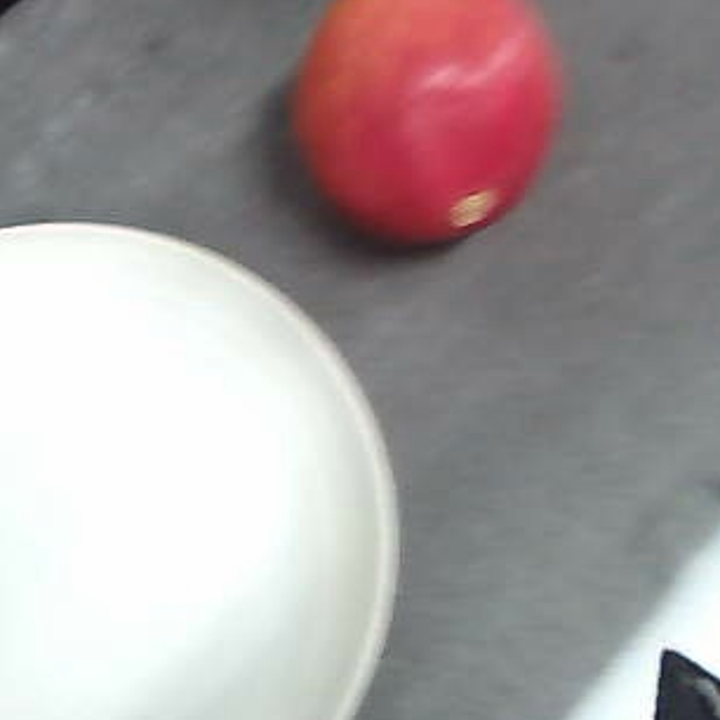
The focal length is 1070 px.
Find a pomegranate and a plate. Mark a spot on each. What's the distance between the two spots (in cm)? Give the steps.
Pomegranate: at (427, 100), depth: about 30.3 cm
Plate: at (38, 561), depth: about 32.5 cm
Gap in the image plane: about 17.6 cm
Depth gap = 32.5 - 30.3 = 2.2 cm
Straight-line distance = sqrt(gap in the image plane^2 + depth gap^2) = sqrt(17.6^2 + 2.2^2) = 17.7 cm
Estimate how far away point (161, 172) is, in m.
0.373
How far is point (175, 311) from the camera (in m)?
0.340
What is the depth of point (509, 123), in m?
0.309
